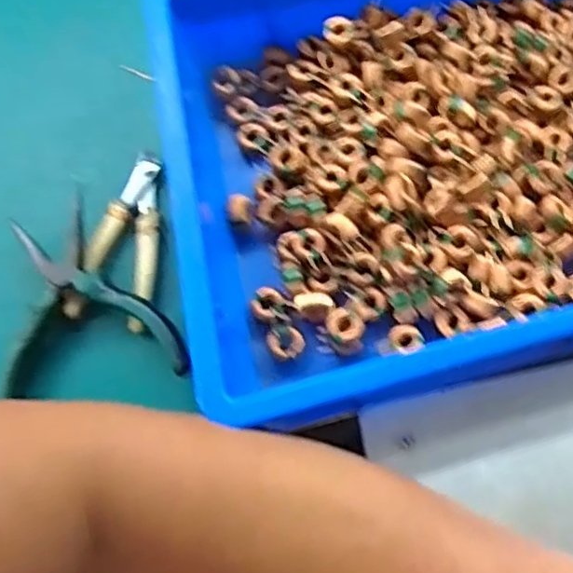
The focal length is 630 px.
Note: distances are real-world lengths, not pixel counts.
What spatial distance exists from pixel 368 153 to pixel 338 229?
0.062 metres

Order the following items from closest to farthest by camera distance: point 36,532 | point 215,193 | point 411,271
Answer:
point 36,532 → point 411,271 → point 215,193

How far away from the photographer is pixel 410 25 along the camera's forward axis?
1.398 ft

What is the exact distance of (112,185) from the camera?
0.454 meters

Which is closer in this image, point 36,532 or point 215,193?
point 36,532

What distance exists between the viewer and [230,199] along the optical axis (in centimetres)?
42.1

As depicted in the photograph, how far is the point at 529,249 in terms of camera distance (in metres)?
0.381

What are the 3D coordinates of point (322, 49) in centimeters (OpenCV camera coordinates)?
(2.6, -17.0, 43.7)

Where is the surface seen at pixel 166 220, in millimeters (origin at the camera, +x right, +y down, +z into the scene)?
(-76, -46, 439)

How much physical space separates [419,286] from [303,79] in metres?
0.174

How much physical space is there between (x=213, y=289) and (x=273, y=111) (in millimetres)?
133

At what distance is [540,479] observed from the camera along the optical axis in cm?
32.4

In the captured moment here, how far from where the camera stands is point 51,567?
288 millimetres

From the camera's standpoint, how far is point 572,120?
0.395 metres

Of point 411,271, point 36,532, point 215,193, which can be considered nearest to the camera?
point 36,532

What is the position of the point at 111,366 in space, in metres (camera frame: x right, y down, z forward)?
(-0.103, 0.046, 0.425)

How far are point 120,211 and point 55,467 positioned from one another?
201 millimetres

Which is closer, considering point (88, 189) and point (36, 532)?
point (36, 532)

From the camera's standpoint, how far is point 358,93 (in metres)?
0.418

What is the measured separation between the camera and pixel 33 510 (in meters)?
0.282

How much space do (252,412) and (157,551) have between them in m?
0.069

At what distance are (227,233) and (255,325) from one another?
0.064 meters
